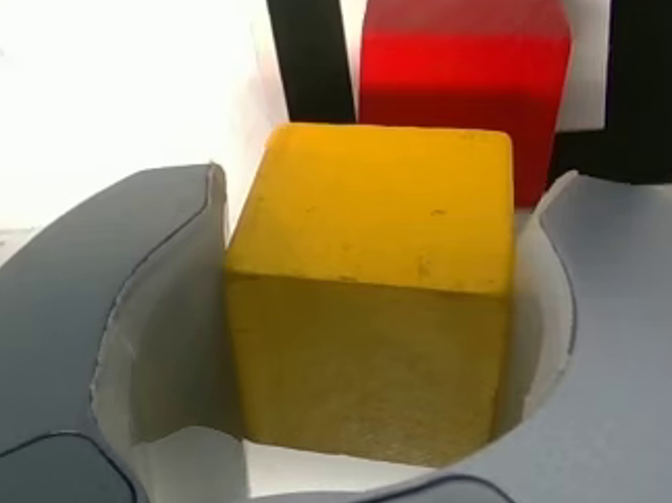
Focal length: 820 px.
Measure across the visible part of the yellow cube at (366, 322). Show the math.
Physical size: about 5.2 cm
Edge pixels: (360, 455), (375, 127)
Size in pixels = sqrt((375 - 360)^2 + (455 - 127)^2) = 328 px
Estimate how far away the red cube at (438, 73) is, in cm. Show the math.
Physical size: about 3.9 cm
Edge pixels: (361, 61), (560, 94)
Size in pixels = sqrt((560 - 361)^2 + (94 - 61)^2) = 202 px
Distance = focal length * physical size / size in pixels = 820 * 3.9 / 202 = 15.8 cm
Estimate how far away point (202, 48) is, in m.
0.214
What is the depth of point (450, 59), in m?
0.160
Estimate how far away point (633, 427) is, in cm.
6.6
